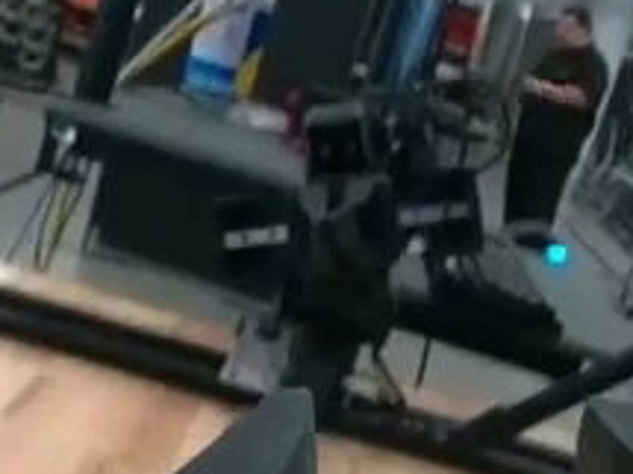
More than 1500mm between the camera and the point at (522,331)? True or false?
False
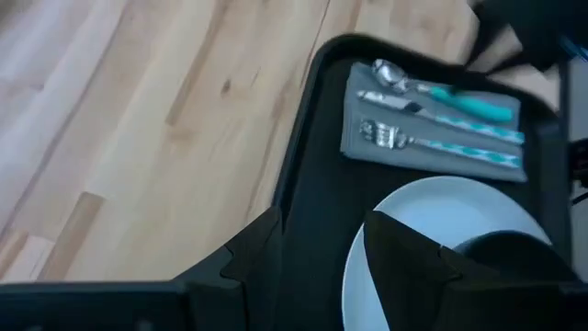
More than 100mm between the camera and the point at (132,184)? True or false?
True
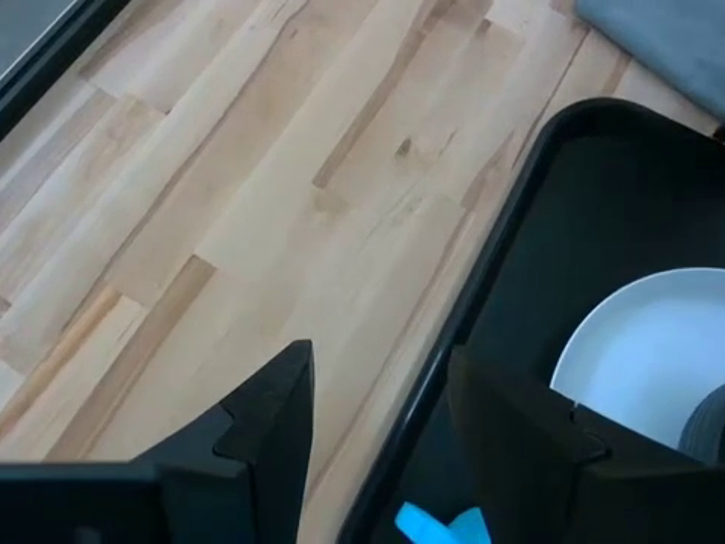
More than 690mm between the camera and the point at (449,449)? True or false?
False
